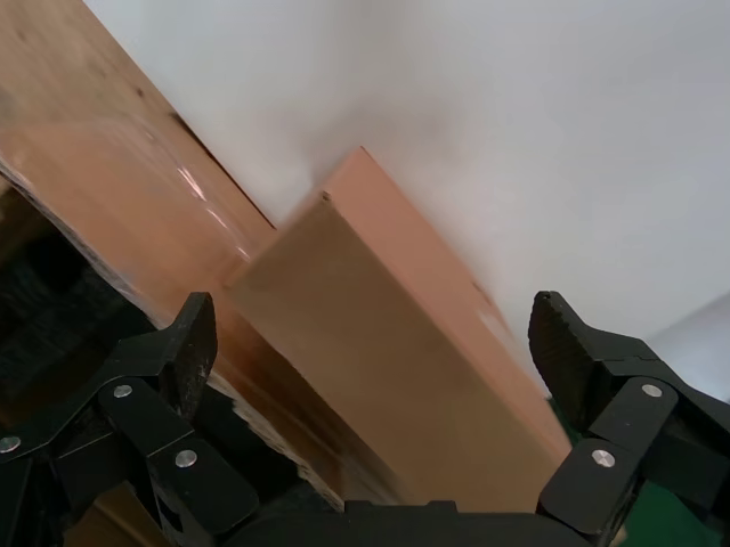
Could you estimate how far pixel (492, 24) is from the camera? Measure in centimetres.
27.9

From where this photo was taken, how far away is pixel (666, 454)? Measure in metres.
0.105

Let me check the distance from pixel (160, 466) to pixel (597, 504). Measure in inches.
2.7

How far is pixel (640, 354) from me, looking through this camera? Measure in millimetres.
125

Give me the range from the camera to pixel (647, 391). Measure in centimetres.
10.8

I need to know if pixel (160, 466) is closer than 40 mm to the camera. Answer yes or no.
no

